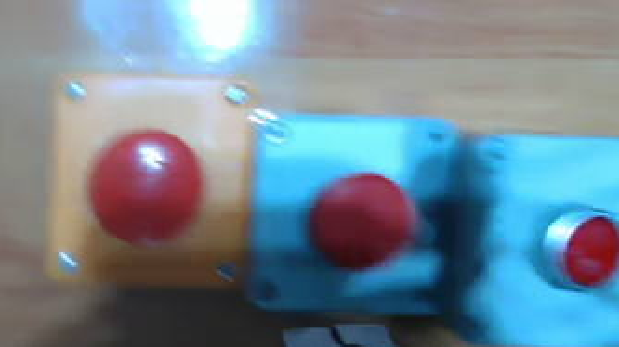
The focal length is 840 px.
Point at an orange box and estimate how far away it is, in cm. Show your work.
Location: (196, 108)
Opposite edges: (146, 284), (155, 76)
Span in pixels = √((155 - 146)² + (284 - 76)²) = 208 px
Actual span ≈ 7.5 cm
Depth = focal length × actual span / span in pixels = 840 × 7.5 / 208 = 30.3 cm
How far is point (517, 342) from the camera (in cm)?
29.2
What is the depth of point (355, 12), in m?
0.37
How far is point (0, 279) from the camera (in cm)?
37.1
